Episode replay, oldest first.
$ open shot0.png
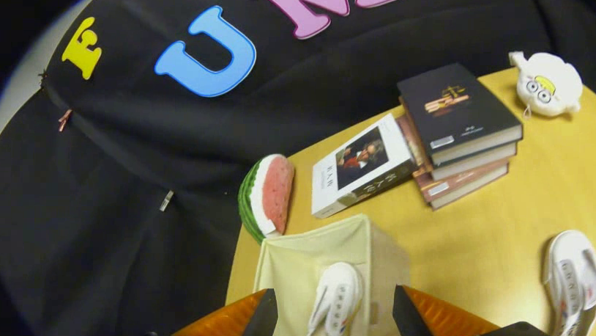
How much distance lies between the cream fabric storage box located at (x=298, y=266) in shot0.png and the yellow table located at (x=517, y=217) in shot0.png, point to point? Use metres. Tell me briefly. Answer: 0.384 m
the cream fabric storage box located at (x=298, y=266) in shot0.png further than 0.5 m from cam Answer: No
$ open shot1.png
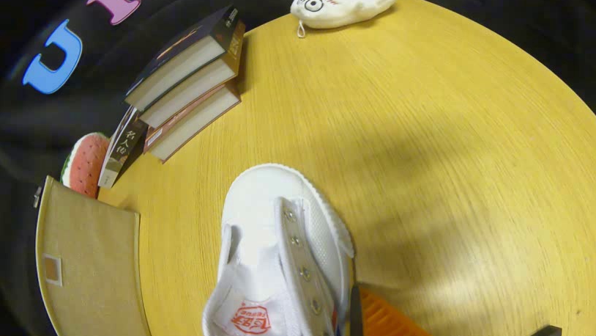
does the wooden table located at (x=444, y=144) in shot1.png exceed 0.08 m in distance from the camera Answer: Yes
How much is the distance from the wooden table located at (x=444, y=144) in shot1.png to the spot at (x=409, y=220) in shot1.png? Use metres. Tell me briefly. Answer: Best guess: 0.079 m.
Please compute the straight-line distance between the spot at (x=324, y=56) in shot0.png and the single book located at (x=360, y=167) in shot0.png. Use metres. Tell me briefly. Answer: Roughly 0.396 m in a straight line.
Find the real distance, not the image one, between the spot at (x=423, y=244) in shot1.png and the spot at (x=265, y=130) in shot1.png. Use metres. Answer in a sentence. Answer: I get 0.204 m.
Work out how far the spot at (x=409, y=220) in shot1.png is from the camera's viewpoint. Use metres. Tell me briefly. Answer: Roughly 0.156 m from the viewpoint.
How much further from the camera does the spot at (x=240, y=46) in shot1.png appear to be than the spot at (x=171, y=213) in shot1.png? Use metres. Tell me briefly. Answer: Around 0.053 m deeper.
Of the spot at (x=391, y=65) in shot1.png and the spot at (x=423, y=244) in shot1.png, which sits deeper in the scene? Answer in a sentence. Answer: The spot at (x=391, y=65) in shot1.png is farther.
